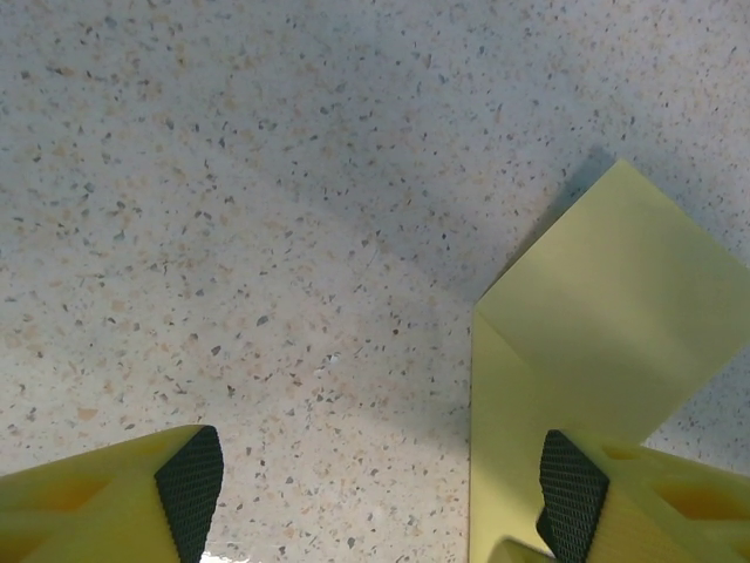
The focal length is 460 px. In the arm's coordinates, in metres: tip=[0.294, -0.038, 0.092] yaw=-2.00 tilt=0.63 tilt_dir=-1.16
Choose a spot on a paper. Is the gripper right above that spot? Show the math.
Paper: at (624, 310)
Going straight down, the gripper lands at: (283, 370)
Error right in the image ~ 0.154 m
Error up in the image ~ 0.019 m
Image right, in the arm's axes = (cos(yaw), sin(yaw)) = (cos(-2.00), sin(-2.00)) = (-0.416, -0.909)
Image up, in the arm's axes = (-sin(yaw), cos(yaw)) = (0.909, -0.416)
Move = error right * image right + error up * image up = 0.154 * (-0.416, -0.909) + 0.019 * (0.909, -0.416) = (-0.047, -0.148) m
Goal = tip + move = (0.294, -0.038) + (-0.047, -0.148) = (0.247, -0.186) m
Length of the move = sqrt((-0.047)**2 + (-0.148)**2) = 0.155 m
Lined up (within 0.02 m)? 0.155 >= 0.02, so no
